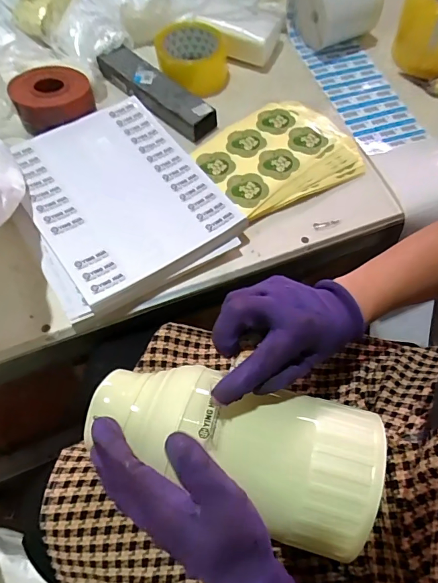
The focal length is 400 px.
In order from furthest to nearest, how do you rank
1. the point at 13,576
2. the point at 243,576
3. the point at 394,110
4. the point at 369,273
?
1. the point at 394,110
2. the point at 13,576
3. the point at 369,273
4. the point at 243,576

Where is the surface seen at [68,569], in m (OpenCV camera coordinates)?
(-0.136, 0.256, 0.356)

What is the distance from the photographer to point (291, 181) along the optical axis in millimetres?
530

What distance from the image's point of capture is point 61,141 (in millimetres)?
565

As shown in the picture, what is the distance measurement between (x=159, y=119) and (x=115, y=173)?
0.129 meters

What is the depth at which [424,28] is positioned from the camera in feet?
2.083

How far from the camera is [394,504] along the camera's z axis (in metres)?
0.301

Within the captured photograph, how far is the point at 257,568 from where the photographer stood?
24.8 cm

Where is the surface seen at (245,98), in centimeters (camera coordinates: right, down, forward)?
(4.6, -28.8, 65.1)

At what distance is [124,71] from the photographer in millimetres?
644

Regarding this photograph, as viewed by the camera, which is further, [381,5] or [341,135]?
[381,5]

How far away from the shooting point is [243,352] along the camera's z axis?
0.331 m

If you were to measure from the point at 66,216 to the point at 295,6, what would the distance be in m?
0.501

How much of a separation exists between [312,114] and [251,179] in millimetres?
157

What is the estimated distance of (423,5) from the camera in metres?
0.644

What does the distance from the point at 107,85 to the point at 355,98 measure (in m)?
0.376

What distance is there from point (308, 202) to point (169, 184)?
179 mm

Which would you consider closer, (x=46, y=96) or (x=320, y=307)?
(x=320, y=307)

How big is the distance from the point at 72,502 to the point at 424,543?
303 millimetres

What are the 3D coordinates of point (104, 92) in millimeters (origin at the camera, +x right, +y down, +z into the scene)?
(-162, -288, 665)

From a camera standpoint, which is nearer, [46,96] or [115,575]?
[115,575]

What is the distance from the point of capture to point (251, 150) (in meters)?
0.564

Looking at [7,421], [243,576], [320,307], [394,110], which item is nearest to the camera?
[243,576]
